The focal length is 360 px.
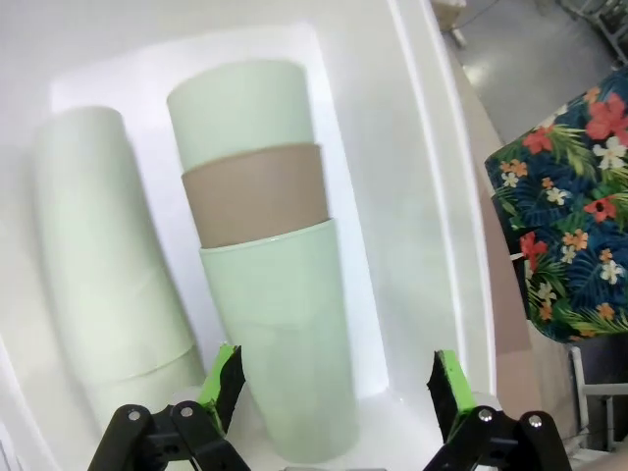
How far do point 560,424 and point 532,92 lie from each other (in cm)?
212.5

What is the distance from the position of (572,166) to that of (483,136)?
153.3cm

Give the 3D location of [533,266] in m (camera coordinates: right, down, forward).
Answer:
(0.356, 0.031, 0.494)

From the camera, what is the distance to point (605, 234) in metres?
0.359

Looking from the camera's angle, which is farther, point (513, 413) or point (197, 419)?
point (513, 413)

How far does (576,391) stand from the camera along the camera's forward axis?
1432mm

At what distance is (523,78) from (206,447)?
2.746m

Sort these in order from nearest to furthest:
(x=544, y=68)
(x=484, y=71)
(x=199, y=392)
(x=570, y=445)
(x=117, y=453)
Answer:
(x=117, y=453), (x=199, y=392), (x=570, y=445), (x=484, y=71), (x=544, y=68)

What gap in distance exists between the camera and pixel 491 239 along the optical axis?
44.5cm

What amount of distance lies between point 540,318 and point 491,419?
0.528 metres

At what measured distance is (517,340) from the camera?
41.6 centimetres

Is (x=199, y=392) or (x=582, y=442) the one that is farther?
(x=582, y=442)

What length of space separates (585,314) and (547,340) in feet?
4.523

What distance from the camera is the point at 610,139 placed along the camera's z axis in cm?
32.5

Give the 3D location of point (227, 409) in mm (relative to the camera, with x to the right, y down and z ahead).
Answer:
(-30, 57, 112)

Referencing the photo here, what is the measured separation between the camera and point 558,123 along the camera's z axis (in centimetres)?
39.1

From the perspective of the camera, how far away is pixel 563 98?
207.5 centimetres

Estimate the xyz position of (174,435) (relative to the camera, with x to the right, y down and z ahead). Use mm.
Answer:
(-41, 55, 88)

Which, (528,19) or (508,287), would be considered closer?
(508,287)

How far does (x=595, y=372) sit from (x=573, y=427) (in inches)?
13.78

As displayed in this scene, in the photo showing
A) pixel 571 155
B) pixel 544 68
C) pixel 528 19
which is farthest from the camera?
pixel 528 19

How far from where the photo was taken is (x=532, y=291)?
50.2 cm

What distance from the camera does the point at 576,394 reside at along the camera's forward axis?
1426mm
